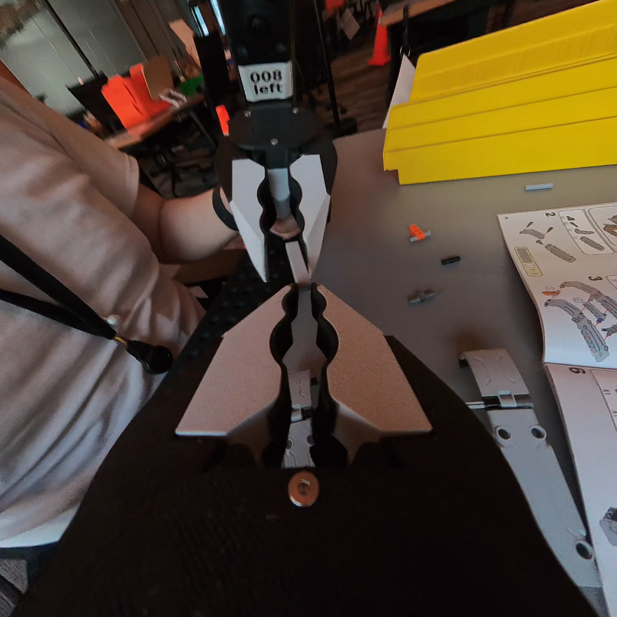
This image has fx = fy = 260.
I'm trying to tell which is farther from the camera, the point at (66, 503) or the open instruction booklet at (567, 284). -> The point at (66, 503) is more distant.
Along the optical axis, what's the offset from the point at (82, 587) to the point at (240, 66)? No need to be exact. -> 0.15 m farther.
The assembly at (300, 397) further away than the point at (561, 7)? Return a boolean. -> false
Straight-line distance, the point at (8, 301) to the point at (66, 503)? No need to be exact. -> About 0.19 m.
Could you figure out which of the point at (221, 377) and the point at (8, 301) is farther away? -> Farther: the point at (8, 301)
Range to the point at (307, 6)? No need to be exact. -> Roughly 2.30 m.
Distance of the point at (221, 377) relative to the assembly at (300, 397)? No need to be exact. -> Approximately 0.12 m.
